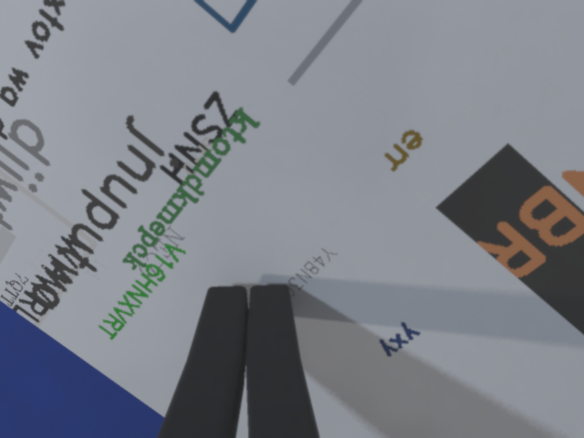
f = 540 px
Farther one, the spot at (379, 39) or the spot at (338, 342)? The spot at (338, 342).
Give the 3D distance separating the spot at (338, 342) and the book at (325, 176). 44 mm.
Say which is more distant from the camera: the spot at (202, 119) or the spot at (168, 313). The spot at (168, 313).
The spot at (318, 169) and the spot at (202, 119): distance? 27 mm.
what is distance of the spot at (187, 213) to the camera 126 mm.
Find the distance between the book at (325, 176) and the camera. 115 mm.
